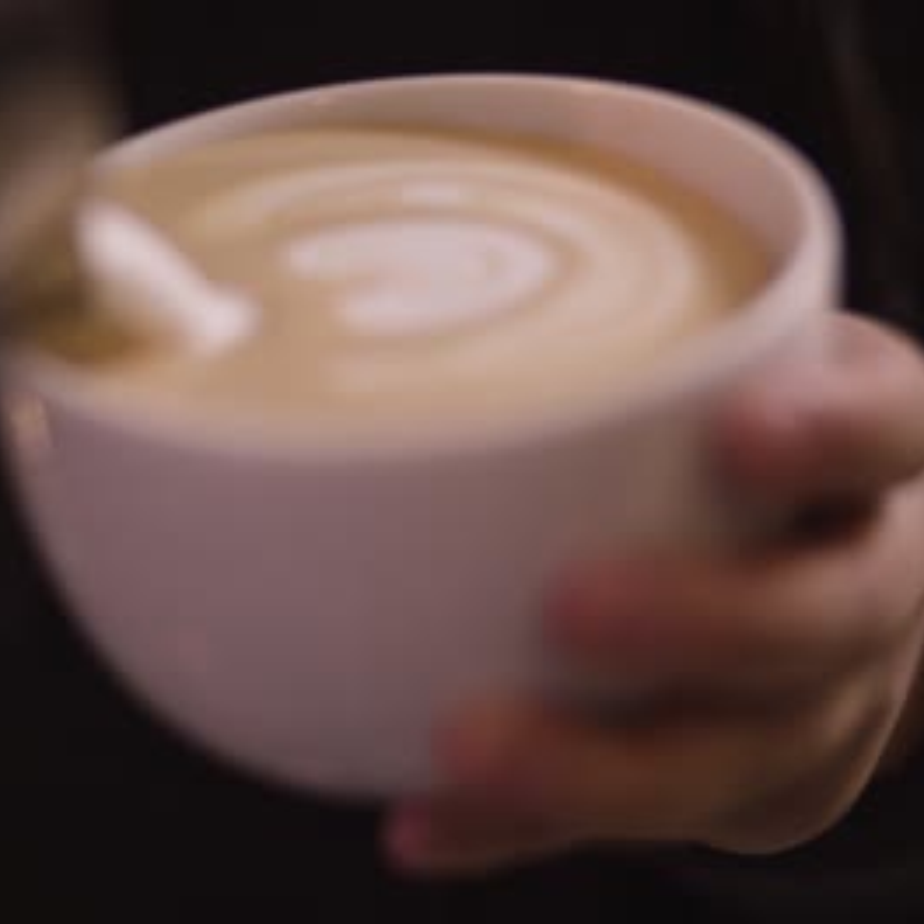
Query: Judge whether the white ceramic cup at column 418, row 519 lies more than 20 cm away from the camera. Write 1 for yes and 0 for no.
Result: 1
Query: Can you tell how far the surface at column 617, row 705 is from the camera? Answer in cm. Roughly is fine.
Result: ~37 cm
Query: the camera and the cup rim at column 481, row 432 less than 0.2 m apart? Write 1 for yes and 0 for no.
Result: 0
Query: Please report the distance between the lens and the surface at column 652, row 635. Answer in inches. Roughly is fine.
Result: ~14 in
